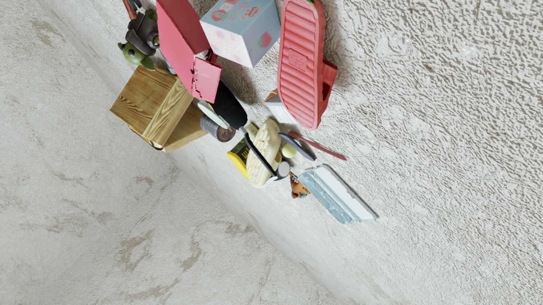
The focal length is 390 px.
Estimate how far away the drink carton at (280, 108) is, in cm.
81.5
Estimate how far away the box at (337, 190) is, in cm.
107.9
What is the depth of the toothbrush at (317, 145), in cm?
93.6
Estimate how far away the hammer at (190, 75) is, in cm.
113.3
